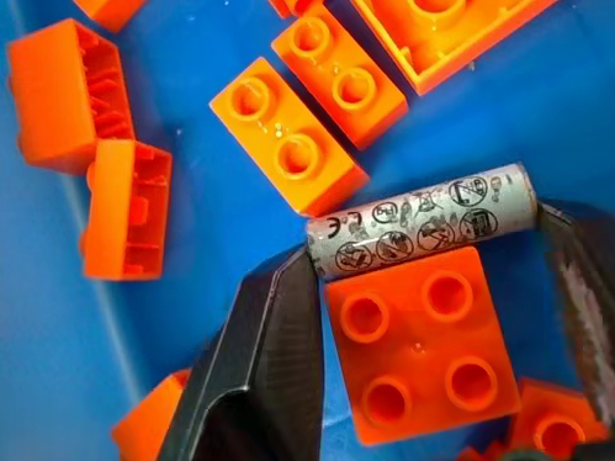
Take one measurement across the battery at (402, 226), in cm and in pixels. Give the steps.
Real span ≈ 4.7 cm
Opposite edges: (311, 251), (534, 192)
Apparent span = √((534 − 311)² + (251 − 192)²) = 231 px
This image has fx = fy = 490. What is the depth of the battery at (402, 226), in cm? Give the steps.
Depth = focal length × real span ÷ apparent span = 490 × 4.7 ÷ 231 = 10.0 cm
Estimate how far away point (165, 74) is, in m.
0.128
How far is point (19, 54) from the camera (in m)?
0.120
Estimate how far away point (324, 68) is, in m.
0.111
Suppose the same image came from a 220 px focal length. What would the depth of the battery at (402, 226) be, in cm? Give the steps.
Depth = focal length × real span ÷ apparent span = 220 × 4.7 ÷ 231 = 4.5 cm
